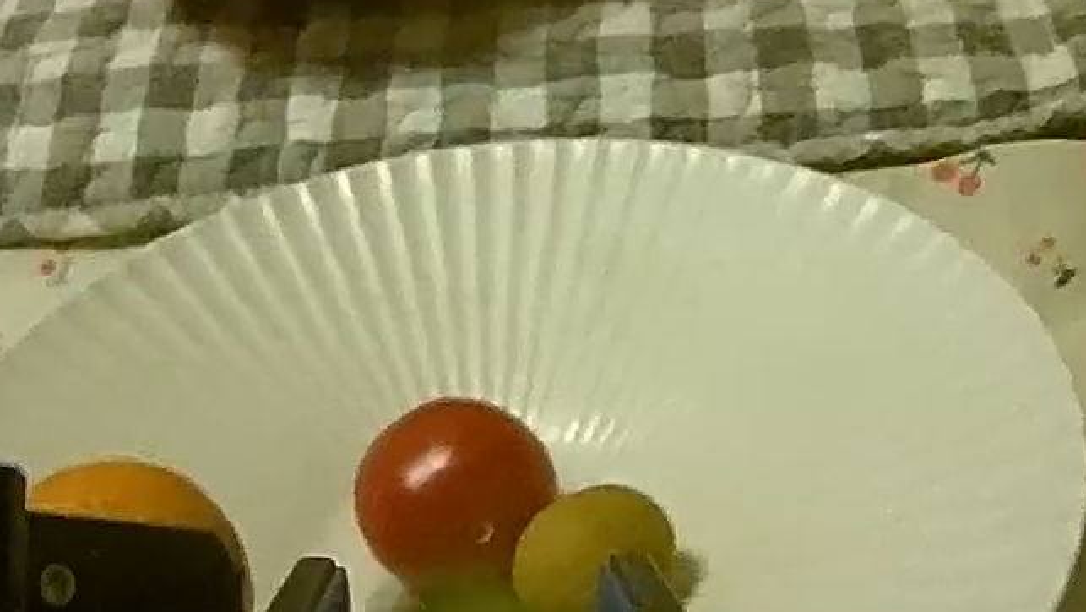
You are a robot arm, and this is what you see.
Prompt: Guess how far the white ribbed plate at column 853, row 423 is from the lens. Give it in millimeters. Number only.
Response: 228

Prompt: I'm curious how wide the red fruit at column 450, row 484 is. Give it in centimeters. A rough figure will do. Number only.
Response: 3

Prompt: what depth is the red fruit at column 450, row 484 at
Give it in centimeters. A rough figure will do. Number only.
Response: 22

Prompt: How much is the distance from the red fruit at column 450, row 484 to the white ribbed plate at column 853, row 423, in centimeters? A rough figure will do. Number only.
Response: 8

